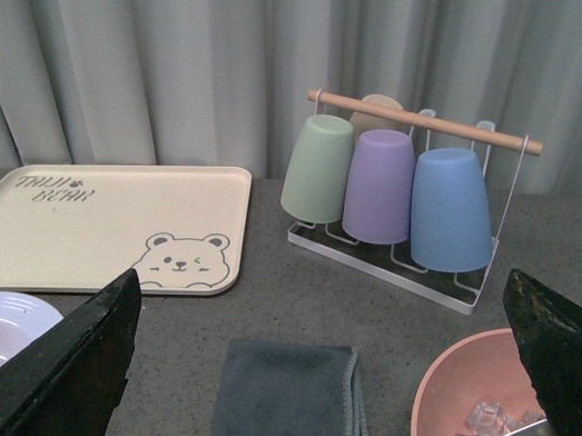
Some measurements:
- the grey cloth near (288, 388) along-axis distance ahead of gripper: 161 millimeters
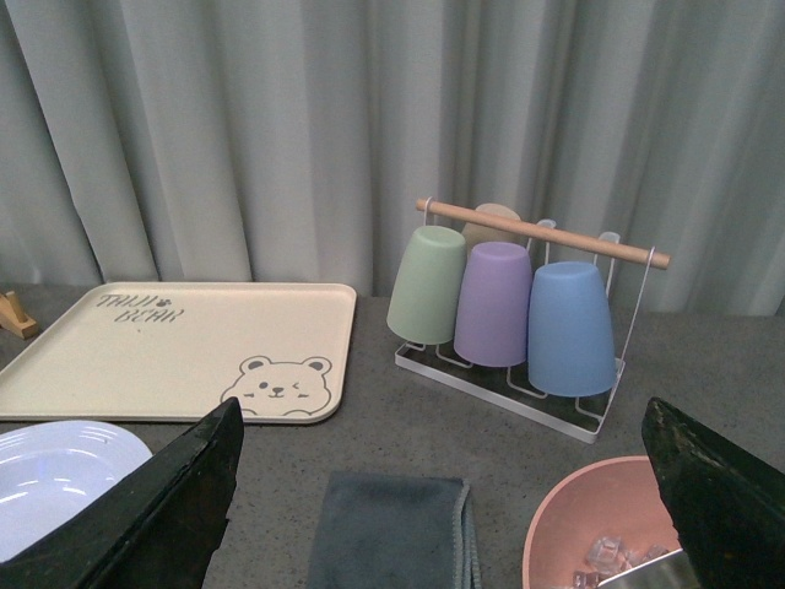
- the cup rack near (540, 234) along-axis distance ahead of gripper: 370 millimeters
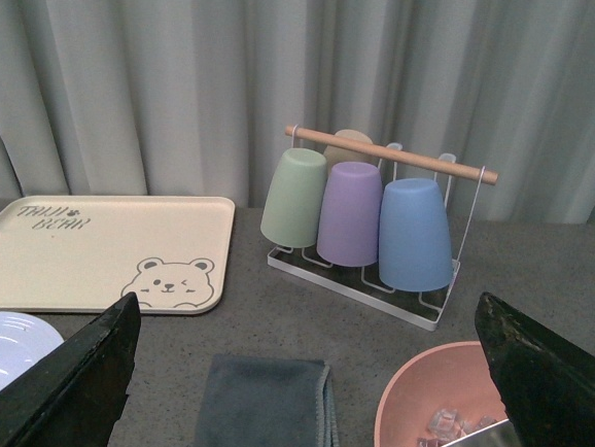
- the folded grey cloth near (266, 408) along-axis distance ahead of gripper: 156 millimeters
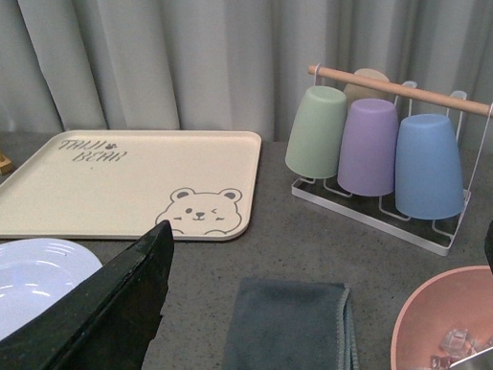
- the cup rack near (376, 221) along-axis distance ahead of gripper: 307 millimeters
